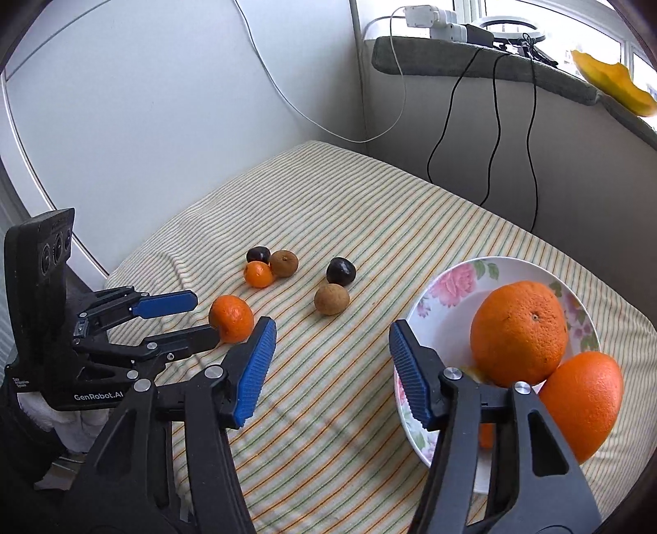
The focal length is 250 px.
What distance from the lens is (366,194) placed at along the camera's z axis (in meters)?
0.308

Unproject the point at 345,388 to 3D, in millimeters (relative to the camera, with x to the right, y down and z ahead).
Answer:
(12, 91, 162)

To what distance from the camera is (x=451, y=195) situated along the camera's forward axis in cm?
28.8

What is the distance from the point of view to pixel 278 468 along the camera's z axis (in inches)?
4.92

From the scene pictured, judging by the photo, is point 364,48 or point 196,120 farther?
point 364,48

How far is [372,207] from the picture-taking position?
0.288m

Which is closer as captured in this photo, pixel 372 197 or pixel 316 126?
pixel 372 197

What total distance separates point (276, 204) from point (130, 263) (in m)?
0.248

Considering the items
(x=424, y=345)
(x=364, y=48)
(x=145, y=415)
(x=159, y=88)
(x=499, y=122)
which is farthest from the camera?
(x=364, y=48)

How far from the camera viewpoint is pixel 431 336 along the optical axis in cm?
15.9

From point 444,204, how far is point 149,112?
42.1cm

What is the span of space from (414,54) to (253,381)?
1.688 feet

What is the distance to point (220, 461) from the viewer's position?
40 millimetres

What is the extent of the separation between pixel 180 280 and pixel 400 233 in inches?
9.83

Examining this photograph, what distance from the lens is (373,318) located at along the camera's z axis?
20.0 centimetres

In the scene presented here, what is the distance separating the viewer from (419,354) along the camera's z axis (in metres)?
0.085

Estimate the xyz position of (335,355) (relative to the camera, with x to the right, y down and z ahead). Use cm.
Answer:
(0.5, 7.3, 18.1)
